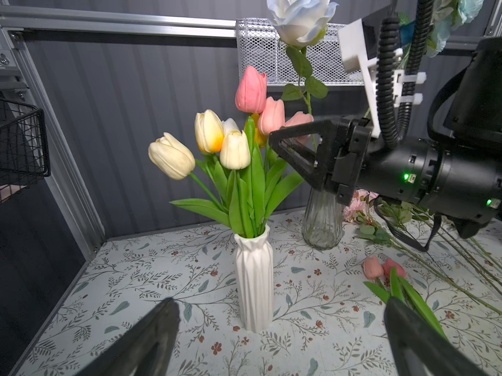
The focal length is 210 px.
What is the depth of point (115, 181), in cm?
53.8
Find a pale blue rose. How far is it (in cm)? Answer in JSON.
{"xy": [301, 18], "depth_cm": 21.6}
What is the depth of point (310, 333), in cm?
35.5
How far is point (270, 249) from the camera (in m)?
0.315
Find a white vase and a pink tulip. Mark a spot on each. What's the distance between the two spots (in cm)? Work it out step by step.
White vase: pixel (253, 251), depth ≈ 29.2 cm
Pink tulip: pixel (251, 94), depth ≈ 23.1 cm
Gap across the image ≈ 17.8 cm
Depth gap = 29.2 - 23.1 = 6.1 cm
Distance = sqrt(gap across the image^2 + depth gap^2) = sqrt(17.8^2 + 6.1^2) = 18.8 cm
